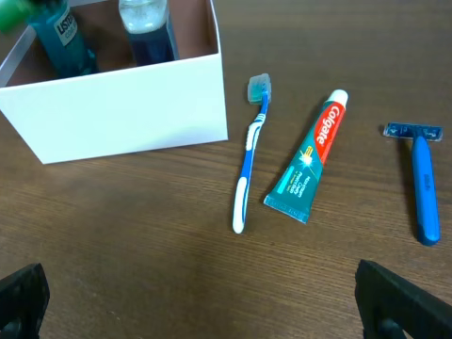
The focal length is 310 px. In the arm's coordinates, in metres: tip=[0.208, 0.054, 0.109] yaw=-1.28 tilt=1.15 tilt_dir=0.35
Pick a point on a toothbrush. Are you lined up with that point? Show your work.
Toothbrush: pixel (260, 86)
Spot straight below the gripper: below the image
Error right in the image ~ 0.056 m
Error up in the image ~ 0.243 m
Image right, in the arm's axes = (cos(yaw), sin(yaw)) = (cos(-1.28), sin(-1.28)) = (0.287, -0.958)
Image up, in the arm's axes = (-sin(yaw), cos(yaw)) = (0.958, 0.287)
Move = error right * image right + error up * image up = 0.056 * (0.287, -0.958) + 0.243 * (0.958, 0.287) = (0.249, 0.016) m
Target = tip + move = (0.208, 0.054) + (0.249, 0.016) = (0.457, 0.070) m
Length of the move = sqrt(0.249**2 + 0.016**2) = 0.250 m
Lined up (within 0.02 m)? 0.250 >= 0.02, so no
